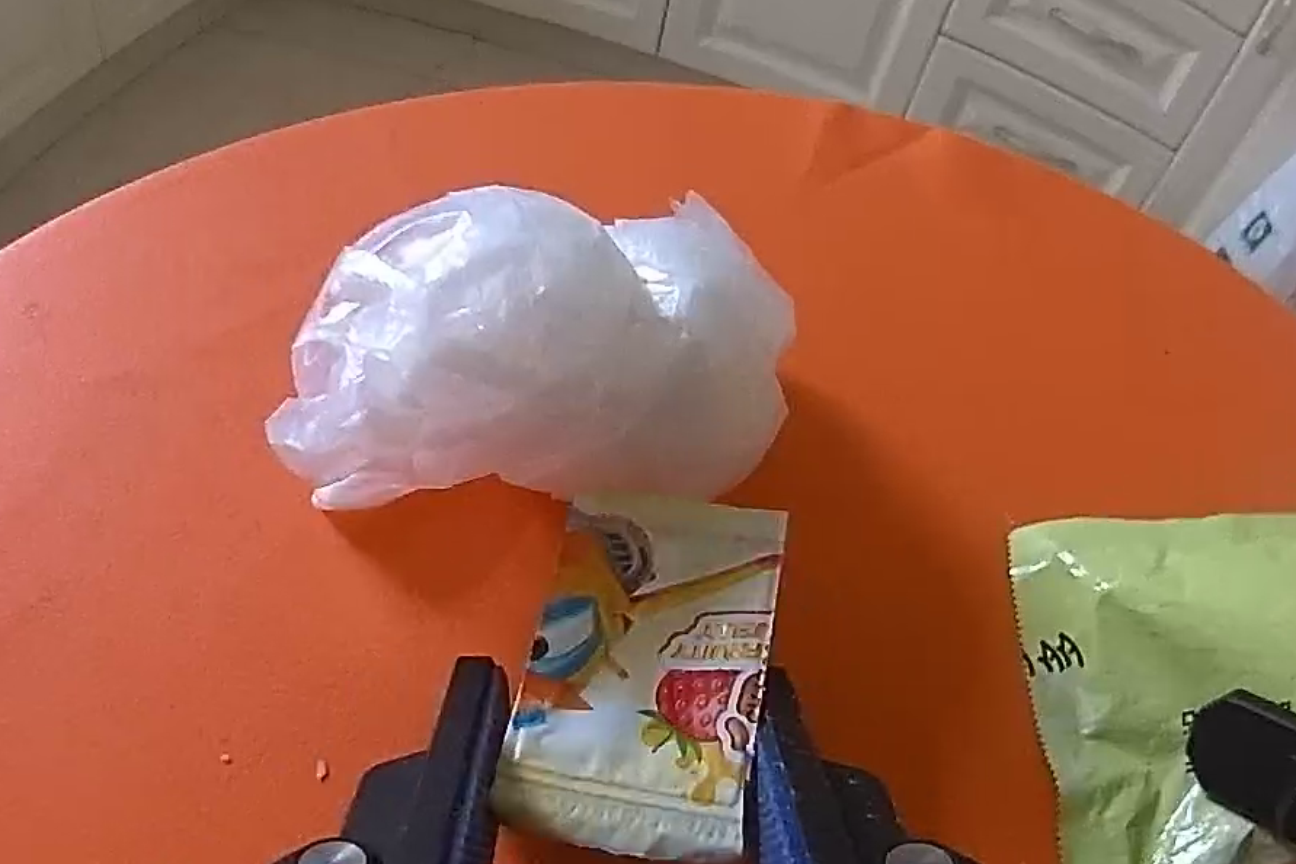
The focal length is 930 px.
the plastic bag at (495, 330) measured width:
4.4 cm
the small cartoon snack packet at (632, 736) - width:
3.0 cm
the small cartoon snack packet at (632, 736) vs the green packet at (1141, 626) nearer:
the small cartoon snack packet
